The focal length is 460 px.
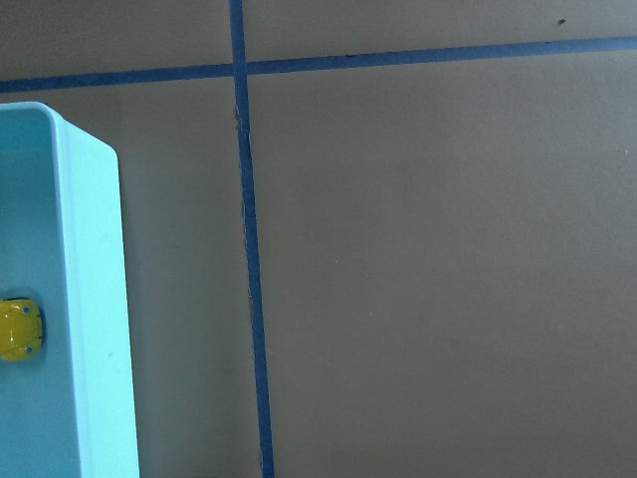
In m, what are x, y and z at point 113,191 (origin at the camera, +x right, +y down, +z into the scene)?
(-0.163, -0.036, 0.364)

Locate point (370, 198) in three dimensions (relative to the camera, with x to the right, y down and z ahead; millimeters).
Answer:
(42, -32, 379)

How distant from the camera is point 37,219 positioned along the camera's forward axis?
377 millimetres

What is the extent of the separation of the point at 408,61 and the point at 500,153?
106 mm

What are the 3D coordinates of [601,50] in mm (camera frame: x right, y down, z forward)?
(230, -153, 374)

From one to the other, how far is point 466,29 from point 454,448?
34.6cm

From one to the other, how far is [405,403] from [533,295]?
0.140 meters

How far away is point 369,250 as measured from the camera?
1.247ft

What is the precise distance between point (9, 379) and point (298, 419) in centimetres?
24.4

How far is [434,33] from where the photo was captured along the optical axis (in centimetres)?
37.4

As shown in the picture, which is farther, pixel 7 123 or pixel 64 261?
pixel 7 123

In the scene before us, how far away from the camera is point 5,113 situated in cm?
27.4

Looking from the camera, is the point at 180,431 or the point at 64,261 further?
the point at 180,431

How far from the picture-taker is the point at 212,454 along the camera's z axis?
1.266 ft

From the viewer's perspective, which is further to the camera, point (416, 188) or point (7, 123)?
point (416, 188)

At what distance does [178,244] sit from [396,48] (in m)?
0.240

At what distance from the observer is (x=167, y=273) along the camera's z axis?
0.381 m

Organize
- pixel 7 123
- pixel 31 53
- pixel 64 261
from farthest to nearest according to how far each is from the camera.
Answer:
pixel 31 53, pixel 7 123, pixel 64 261

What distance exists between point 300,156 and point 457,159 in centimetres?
12.9

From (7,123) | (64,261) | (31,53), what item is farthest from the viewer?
(31,53)

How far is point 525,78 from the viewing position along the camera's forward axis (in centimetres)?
37.5

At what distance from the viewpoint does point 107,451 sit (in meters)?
0.321

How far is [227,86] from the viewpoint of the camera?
1.232 feet
